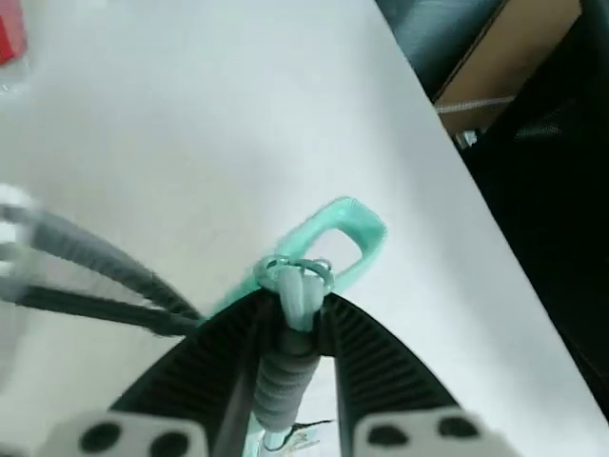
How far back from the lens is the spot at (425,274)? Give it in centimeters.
43.6 cm.
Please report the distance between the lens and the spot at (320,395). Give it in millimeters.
353 mm.
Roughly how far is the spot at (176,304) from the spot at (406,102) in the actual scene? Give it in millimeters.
439 mm.
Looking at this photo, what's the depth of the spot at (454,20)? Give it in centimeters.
100.6 cm.
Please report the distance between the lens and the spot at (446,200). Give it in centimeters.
48.2 cm.
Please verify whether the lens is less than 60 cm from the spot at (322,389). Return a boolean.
True
